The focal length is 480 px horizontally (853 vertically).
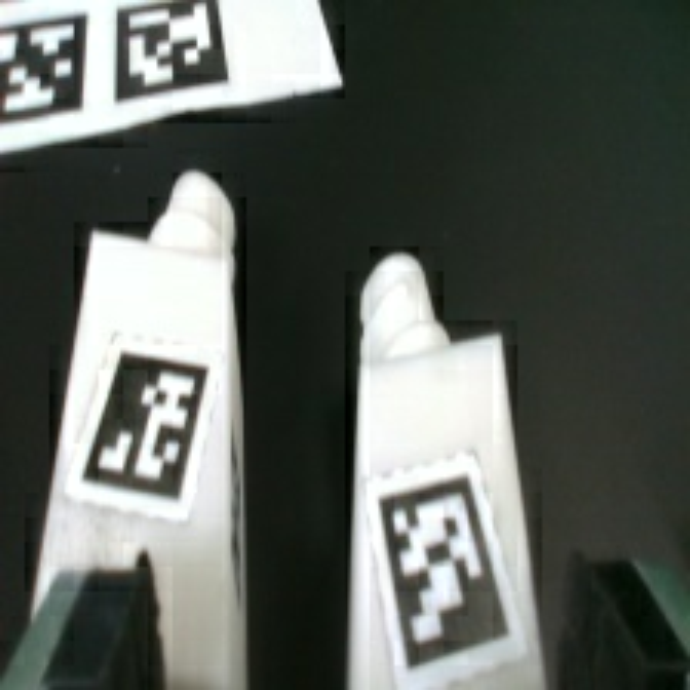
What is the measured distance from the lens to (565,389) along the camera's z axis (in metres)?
0.160

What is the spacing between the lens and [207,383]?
0.355 feet

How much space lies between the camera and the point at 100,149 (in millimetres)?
196

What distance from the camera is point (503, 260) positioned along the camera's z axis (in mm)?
183

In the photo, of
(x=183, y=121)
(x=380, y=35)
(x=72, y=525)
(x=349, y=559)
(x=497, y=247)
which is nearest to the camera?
(x=72, y=525)

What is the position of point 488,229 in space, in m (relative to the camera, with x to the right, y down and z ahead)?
(0.054, -0.024, 0.190)

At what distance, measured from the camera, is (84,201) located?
18.4 centimetres

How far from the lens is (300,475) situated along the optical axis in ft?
0.467

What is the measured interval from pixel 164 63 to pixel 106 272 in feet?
0.402

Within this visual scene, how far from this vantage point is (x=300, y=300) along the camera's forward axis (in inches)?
6.68

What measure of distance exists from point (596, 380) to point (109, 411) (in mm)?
145

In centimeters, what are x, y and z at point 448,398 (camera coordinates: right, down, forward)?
(2.3, 0.8, 11.1)

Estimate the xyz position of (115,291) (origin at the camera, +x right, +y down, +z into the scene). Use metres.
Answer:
(-0.056, -0.007, 0.117)

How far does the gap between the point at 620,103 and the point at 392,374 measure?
7.01 inches

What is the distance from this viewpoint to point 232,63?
0.225 meters

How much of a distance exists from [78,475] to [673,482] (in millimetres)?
160

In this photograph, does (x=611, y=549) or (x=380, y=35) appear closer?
(x=611, y=549)

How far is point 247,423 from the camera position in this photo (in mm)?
148

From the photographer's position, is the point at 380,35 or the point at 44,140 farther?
the point at 380,35

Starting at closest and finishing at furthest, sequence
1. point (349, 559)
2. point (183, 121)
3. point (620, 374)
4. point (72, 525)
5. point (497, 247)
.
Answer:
point (72, 525) < point (349, 559) < point (620, 374) < point (497, 247) < point (183, 121)

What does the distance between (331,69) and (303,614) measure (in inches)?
6.00

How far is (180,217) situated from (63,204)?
0.074m

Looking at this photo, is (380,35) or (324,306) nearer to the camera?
(324,306)
